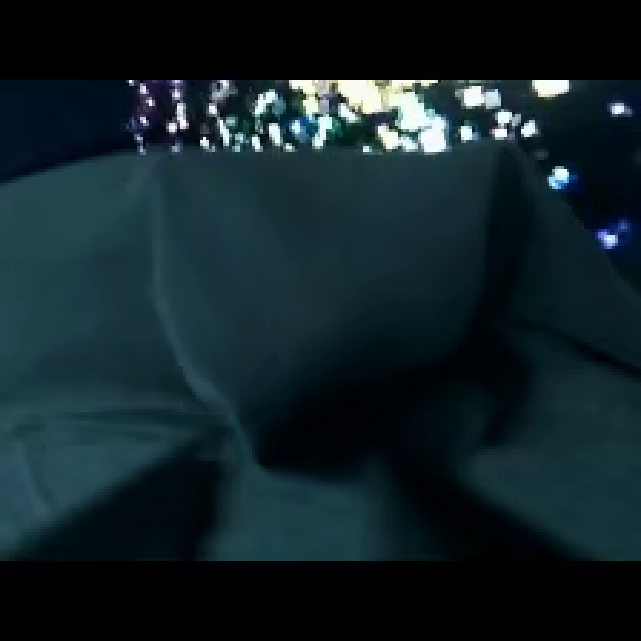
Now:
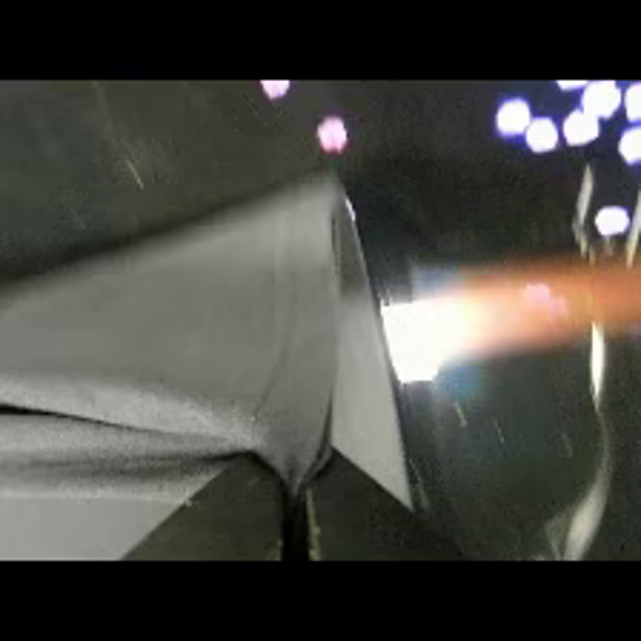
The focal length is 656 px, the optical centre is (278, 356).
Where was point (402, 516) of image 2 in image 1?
on the gripper
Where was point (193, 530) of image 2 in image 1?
on the gripper
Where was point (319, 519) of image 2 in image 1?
on the gripper
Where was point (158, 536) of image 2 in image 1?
on the gripper
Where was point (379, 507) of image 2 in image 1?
on the gripper
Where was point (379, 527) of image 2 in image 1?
on the gripper
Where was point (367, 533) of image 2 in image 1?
on the gripper
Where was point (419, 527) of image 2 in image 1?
on the gripper
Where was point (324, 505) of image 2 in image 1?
on the gripper
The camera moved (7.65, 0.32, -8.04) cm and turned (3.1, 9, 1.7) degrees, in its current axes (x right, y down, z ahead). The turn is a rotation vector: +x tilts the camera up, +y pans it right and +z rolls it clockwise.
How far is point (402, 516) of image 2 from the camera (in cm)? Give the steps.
In image 1: it moves with the camera, so can't triangulate
Estimated depth ≈ 11.4 cm
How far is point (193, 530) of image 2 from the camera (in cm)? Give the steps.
In image 1: it moves with the camera, so can't triangulate
Estimated depth ≈ 10.6 cm
